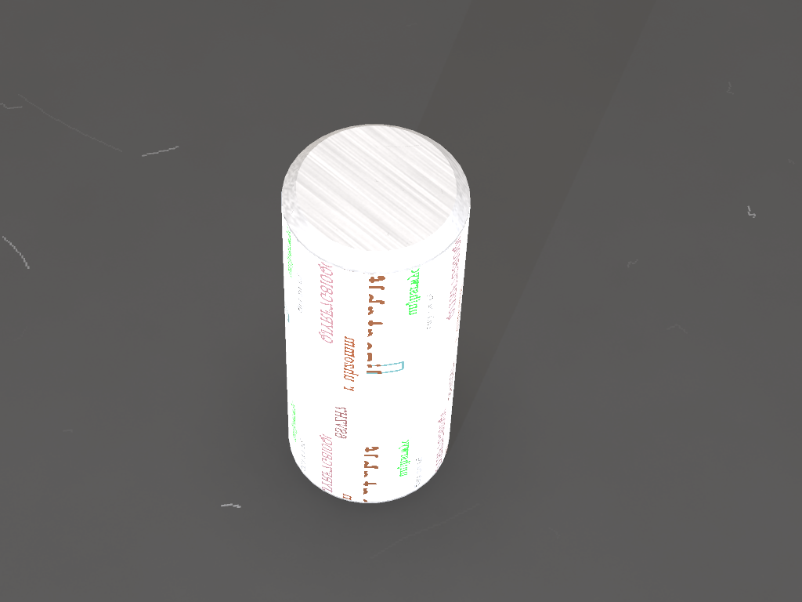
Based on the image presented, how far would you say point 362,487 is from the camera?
64.6cm

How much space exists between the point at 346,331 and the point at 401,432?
0.189 feet

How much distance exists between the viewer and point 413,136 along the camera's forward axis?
57.5 cm

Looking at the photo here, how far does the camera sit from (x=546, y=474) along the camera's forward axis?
66.7cm

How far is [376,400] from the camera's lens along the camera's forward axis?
0.604 metres

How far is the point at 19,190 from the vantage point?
0.730 m

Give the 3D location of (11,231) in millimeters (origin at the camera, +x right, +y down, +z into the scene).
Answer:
(-139, -25, 719)

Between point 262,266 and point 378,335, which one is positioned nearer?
point 378,335

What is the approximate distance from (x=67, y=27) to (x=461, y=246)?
269mm

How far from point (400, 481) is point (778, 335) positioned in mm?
150

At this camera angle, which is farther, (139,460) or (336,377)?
(139,460)

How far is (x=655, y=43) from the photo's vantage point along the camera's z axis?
781 mm

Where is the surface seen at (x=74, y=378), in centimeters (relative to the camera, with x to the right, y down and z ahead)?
(-11.1, 2.6, 68.4)

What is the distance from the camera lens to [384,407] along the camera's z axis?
60.8cm

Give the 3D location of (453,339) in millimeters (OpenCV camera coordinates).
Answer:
(16, 12, 606)

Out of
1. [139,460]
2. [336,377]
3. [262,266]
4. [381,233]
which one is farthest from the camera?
[262,266]

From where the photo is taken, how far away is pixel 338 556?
64.7cm

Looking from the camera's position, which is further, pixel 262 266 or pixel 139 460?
pixel 262 266

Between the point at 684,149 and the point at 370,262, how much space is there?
234 millimetres

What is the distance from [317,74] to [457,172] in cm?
20.9

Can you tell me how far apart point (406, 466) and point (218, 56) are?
0.208 m

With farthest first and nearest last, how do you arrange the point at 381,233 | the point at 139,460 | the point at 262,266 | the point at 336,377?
1. the point at 262,266
2. the point at 139,460
3. the point at 336,377
4. the point at 381,233

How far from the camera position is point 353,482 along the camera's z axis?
644mm
